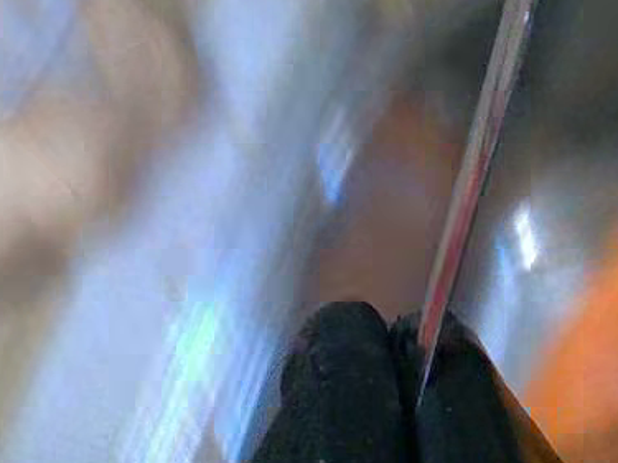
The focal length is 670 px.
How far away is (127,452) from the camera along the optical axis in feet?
1.401

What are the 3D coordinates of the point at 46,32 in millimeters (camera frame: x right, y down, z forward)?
(-161, -122, 418)

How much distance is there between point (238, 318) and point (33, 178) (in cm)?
15.4

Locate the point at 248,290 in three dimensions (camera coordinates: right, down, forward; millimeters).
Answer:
(-38, 38, 417)

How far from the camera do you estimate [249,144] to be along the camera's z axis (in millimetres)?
483

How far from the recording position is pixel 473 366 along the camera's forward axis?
72 mm

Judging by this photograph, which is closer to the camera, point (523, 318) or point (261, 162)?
point (523, 318)

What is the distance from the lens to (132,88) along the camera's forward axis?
1.453 ft

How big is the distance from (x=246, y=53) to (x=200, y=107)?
2.17 inches

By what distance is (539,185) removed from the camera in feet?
1.351

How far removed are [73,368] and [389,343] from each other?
39.2 centimetres

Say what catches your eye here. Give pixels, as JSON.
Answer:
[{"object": "thin silver metal utensil", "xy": [483, 144]}]

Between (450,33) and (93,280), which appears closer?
(450,33)

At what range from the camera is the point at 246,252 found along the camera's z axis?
17.09 inches

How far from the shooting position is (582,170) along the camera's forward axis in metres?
0.400

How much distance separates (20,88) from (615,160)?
0.359m

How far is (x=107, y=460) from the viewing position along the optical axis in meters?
0.426

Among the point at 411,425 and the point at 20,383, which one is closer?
the point at 411,425
